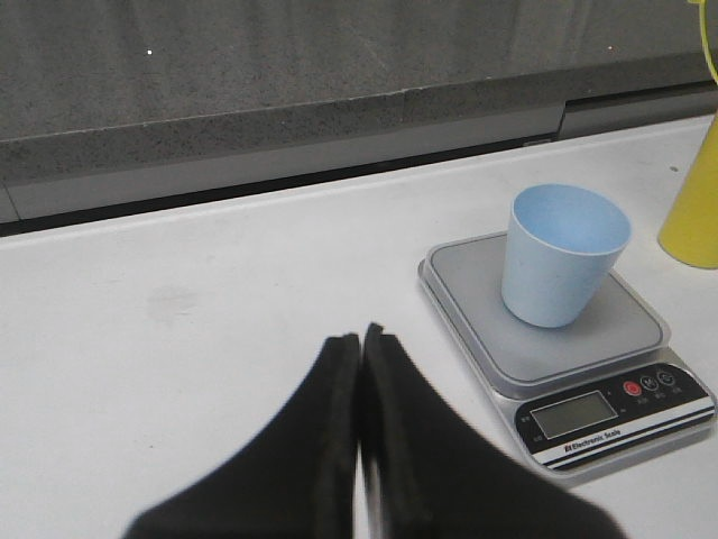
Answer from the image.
How far is the cup at [569, 235] to the scale at [595, 395] in centimetres?
Measured in 3D, the distance from the cup at [569, 235] to the scale at [595, 395] is 11.3 centimetres.
How long does the cup at [569, 235] measure from end to end in centimetres?
The estimated length of the cup at [569, 235] is 10.1 centimetres.
